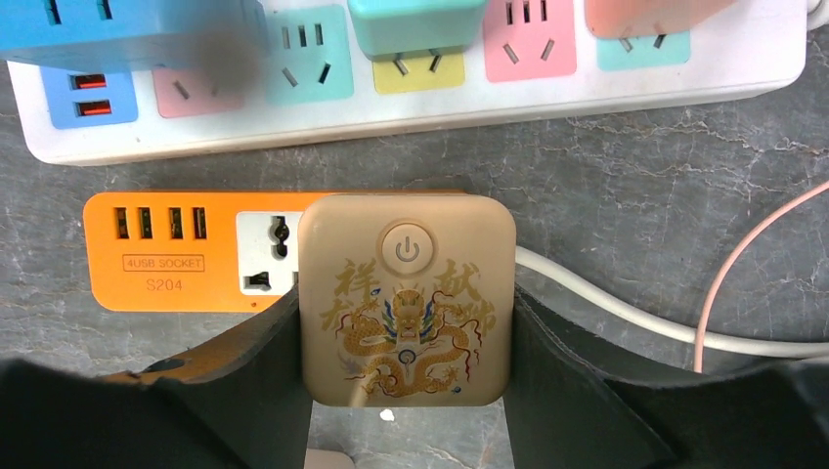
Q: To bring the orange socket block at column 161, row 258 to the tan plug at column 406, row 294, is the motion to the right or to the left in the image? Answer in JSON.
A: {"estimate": "right"}
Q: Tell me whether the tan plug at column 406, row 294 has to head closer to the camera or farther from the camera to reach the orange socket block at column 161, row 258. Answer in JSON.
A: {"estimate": "farther"}
